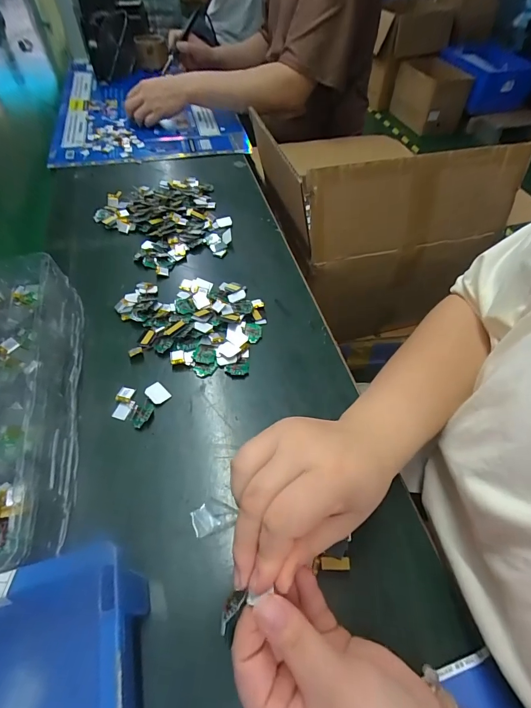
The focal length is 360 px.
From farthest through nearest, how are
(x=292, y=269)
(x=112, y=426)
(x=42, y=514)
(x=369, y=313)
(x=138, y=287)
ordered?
1. (x=369, y=313)
2. (x=292, y=269)
3. (x=138, y=287)
4. (x=112, y=426)
5. (x=42, y=514)

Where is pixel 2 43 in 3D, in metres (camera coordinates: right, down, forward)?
(-1.043, -1.229, 1.422)

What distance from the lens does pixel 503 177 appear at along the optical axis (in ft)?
1.86

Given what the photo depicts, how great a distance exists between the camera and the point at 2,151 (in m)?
1.17

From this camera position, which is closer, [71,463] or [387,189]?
[71,463]

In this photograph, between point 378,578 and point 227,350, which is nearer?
point 378,578

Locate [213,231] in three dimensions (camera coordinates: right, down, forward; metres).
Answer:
(-0.078, -0.184, 0.537)

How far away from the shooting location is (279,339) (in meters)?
0.41

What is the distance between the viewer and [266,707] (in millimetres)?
182

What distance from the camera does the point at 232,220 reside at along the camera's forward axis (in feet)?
1.82

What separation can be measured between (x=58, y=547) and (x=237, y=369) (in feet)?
0.69

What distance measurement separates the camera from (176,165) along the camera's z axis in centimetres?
65.5

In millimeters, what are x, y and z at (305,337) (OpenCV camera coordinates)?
(47, -20, 420)

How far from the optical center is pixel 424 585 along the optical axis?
275 millimetres

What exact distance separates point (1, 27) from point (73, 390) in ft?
6.20

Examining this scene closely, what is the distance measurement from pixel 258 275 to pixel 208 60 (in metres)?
0.91

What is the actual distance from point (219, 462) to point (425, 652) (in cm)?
20.1

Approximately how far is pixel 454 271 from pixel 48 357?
2.206 ft

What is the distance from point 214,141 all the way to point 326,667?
2.696 ft

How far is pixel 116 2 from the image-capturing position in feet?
3.22

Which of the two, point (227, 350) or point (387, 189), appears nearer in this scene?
point (227, 350)

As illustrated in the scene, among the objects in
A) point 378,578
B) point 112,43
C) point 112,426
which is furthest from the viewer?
point 112,43

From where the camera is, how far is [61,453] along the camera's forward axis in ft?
0.96
